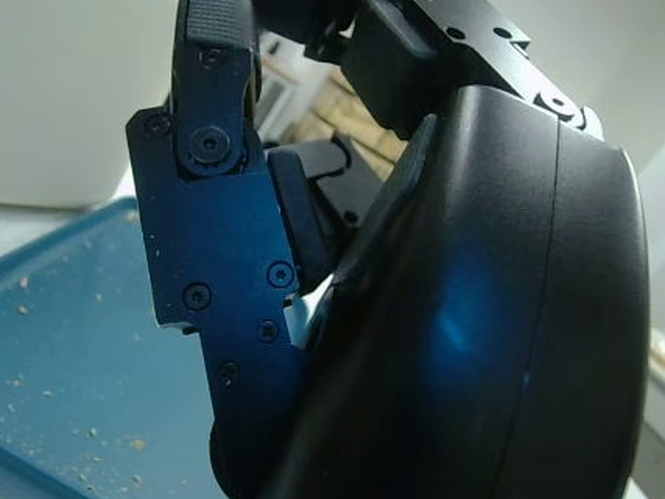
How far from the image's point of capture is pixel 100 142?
11.74 inches

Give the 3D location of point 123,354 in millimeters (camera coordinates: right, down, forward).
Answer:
(-105, 52, 239)

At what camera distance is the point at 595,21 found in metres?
2.938

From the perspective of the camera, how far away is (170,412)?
22.9cm

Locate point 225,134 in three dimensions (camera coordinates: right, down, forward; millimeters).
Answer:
(-17, -19, 74)

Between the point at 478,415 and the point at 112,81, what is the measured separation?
294 mm

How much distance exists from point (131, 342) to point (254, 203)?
20.7cm

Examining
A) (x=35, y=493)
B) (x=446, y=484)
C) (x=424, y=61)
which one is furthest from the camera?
(x=35, y=493)

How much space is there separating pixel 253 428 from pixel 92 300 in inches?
8.58

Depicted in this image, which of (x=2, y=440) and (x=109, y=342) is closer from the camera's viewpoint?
(x=2, y=440)

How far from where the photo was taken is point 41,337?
0.216 metres

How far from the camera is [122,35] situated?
26.0cm

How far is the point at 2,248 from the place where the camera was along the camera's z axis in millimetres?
249

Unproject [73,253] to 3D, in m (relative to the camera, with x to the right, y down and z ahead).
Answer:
(-0.155, 0.002, 0.276)

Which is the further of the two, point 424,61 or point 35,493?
point 35,493

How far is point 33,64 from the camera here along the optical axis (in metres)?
0.231

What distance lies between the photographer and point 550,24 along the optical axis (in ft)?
9.632

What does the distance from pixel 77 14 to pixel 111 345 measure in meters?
0.174

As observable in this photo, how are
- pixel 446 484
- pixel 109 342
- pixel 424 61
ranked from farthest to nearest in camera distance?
pixel 109 342, pixel 424 61, pixel 446 484

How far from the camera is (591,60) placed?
3024 millimetres

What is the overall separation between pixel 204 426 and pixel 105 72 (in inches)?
8.18

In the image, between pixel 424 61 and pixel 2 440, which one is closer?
pixel 424 61

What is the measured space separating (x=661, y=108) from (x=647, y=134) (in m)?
0.187
